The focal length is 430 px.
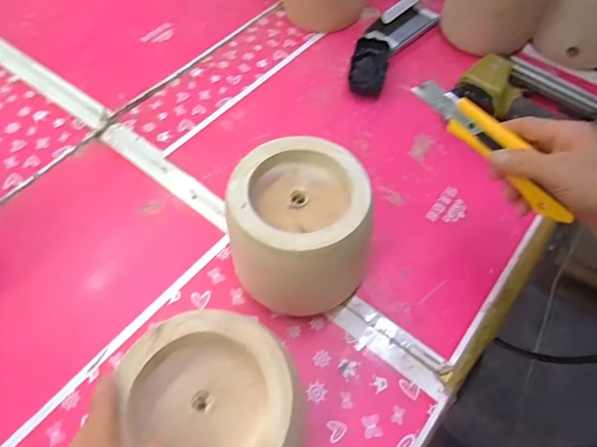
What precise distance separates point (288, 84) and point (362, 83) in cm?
11.2

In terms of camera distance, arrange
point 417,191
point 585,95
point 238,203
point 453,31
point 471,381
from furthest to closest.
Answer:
point 471,381 → point 453,31 → point 585,95 → point 417,191 → point 238,203

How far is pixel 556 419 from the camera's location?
3.434ft

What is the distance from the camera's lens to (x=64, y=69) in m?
0.646

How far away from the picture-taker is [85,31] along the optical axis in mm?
710

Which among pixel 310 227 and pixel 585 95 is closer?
pixel 310 227

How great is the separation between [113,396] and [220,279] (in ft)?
0.661

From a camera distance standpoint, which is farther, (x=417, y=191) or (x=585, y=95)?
(x=585, y=95)

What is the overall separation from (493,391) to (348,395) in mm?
862

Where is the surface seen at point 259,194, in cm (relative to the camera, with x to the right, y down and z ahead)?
(-3.4, -2.6, 38.0)

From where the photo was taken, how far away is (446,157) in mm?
551

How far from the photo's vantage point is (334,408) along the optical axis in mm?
394

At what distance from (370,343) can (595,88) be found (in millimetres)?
498

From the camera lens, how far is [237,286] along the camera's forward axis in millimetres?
457

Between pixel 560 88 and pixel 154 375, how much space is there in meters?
0.619

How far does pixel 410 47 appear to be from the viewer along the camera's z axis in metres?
0.675

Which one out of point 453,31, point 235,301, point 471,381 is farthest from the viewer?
point 471,381

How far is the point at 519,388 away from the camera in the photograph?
1.074m

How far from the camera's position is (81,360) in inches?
16.80

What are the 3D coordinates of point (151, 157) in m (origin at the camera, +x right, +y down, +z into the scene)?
(-0.188, -0.084, 0.547)

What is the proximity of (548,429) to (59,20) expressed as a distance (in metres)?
1.365

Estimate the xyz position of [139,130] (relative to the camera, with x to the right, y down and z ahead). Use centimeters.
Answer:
(-21.4, -12.5, 57.5)
